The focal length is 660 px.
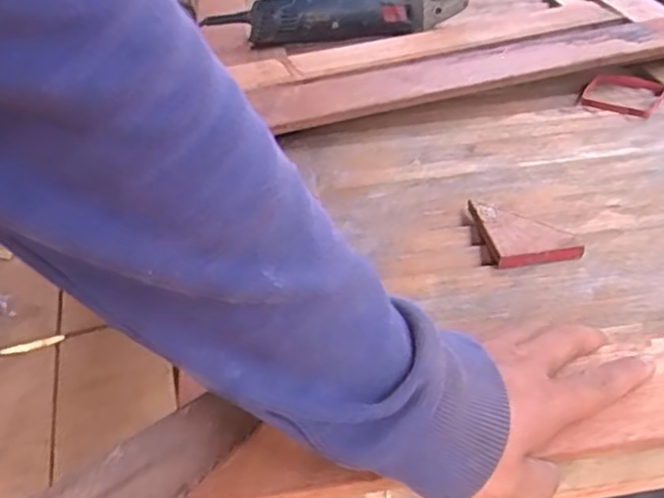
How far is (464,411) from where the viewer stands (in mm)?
299

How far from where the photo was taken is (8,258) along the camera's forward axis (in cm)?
132.8

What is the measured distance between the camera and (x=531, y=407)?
31.3 cm

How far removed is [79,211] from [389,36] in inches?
24.93

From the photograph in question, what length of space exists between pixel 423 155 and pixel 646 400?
0.325 meters

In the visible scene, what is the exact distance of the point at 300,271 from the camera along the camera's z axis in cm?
25.4

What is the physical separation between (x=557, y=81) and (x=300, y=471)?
0.512 m

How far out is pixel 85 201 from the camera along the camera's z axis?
8.69 inches

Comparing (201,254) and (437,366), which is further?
(437,366)

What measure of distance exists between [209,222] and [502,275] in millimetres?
293

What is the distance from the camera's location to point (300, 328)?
0.844ft

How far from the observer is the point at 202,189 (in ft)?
0.753

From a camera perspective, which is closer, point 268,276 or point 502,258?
point 268,276

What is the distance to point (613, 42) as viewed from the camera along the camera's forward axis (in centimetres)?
66.0

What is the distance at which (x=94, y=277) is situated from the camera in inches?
9.63

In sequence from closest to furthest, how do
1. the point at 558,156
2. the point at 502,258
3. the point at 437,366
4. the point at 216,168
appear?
the point at 216,168
the point at 437,366
the point at 502,258
the point at 558,156

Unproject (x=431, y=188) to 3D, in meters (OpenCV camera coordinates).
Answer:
(0.086, -0.052, 0.566)

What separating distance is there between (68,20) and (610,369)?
0.308 meters

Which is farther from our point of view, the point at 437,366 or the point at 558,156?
the point at 558,156

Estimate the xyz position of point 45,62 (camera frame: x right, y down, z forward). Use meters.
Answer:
(-0.083, -0.054, 0.193)

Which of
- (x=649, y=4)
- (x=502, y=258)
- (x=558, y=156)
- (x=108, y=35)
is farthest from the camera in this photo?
(x=649, y=4)

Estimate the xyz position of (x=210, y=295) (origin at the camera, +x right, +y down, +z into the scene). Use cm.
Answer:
(-4.5, 1.7, 24.6)

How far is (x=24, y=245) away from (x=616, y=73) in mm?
624
